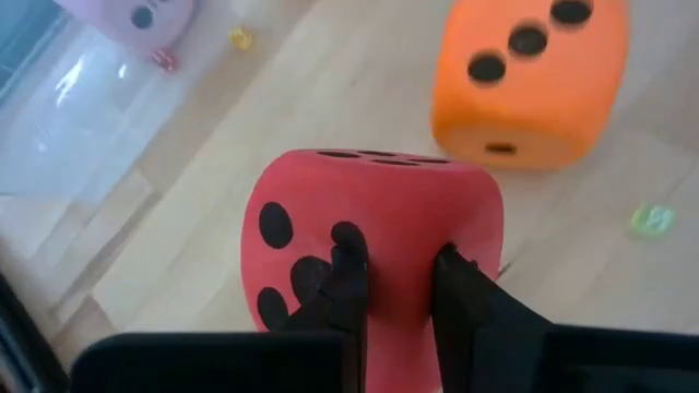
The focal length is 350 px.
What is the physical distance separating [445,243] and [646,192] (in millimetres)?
192

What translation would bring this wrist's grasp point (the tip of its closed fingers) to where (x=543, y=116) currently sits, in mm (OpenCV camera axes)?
(73, -56, 43)

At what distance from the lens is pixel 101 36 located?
32.4 centimetres

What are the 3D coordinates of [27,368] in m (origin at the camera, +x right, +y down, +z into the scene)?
(-0.254, 0.132, 0.275)

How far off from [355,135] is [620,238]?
0.182 metres

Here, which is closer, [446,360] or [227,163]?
[446,360]

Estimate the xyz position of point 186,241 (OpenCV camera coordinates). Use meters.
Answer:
(-0.130, 0.032, 0.276)

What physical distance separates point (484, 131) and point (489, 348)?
0.144m

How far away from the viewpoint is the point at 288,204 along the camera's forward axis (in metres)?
0.120

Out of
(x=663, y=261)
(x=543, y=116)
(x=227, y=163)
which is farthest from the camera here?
(x=227, y=163)

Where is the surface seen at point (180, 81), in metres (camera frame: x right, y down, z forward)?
(-0.145, -0.101, 0.297)

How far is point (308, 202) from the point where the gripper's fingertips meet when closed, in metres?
0.031

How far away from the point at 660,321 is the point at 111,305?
382 mm

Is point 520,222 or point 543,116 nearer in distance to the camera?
point 543,116

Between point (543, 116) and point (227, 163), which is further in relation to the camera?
point (227, 163)

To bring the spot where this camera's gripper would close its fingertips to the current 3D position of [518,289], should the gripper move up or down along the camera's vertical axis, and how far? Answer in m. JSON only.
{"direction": "down", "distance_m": 0.037}

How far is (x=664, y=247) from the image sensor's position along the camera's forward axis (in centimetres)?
20.8

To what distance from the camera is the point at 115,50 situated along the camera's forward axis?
31.8 centimetres

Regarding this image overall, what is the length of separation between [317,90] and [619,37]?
7.32 inches

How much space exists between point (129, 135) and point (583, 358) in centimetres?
34.9

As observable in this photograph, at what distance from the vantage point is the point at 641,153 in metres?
0.217

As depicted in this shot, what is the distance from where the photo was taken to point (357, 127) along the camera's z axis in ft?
0.848

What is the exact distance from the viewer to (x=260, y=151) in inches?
10.73

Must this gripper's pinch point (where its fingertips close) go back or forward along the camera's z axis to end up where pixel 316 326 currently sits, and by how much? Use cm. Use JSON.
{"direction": "back", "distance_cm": 4.9}

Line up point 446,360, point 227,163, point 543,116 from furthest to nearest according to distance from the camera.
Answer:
point 227,163, point 543,116, point 446,360

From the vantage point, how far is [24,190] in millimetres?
320

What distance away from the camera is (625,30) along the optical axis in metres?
0.149
